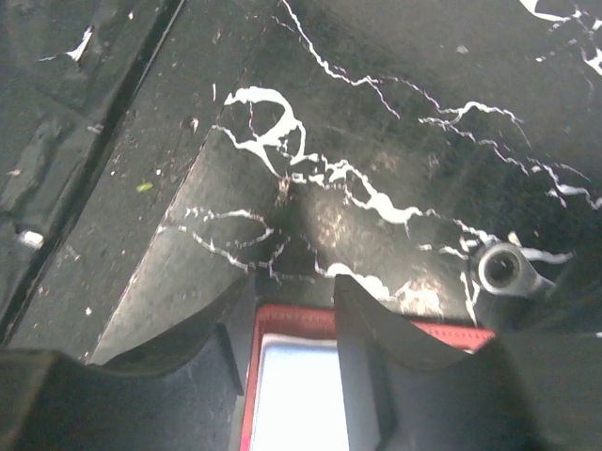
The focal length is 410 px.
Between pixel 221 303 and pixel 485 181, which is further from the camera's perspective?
pixel 485 181

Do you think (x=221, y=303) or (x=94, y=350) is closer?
(x=221, y=303)

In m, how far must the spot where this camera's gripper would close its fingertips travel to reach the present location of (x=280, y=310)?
0.027

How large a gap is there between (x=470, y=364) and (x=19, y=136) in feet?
0.578

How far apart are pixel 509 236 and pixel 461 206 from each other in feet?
0.087

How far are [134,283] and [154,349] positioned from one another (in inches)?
3.71

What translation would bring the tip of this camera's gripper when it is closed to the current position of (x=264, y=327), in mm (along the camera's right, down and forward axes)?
(-13, 22, 21)

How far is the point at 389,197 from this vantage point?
171 mm

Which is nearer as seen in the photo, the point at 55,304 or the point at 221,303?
the point at 221,303

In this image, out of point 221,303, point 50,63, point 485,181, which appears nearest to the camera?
point 221,303

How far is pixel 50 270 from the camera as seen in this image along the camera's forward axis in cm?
16.4

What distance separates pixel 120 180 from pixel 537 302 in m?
0.188

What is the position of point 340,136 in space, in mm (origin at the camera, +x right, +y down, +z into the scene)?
(16, -36, 166)

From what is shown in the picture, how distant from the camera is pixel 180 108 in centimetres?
16.0

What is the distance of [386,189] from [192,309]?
9.4cm

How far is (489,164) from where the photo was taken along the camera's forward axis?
17.4 cm

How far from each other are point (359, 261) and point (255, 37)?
0.326 ft

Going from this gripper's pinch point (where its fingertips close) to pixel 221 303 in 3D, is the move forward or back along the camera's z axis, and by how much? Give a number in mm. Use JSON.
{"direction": "back", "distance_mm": 37}

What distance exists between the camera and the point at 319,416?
0.552ft

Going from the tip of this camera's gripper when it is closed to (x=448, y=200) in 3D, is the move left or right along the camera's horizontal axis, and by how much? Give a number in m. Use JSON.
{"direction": "right", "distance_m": 0.065}

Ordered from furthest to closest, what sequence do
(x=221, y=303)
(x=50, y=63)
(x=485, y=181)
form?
(x=485, y=181) → (x=50, y=63) → (x=221, y=303)

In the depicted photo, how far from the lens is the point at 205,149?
161mm

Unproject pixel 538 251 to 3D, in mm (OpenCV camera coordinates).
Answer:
(106, 12, 181)

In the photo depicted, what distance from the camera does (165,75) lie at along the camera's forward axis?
15.9 cm

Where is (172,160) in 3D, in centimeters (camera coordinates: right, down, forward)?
(-5.1, -2.6, 16.1)

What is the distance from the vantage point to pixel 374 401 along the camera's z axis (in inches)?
2.75

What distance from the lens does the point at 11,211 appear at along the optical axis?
0.519 ft
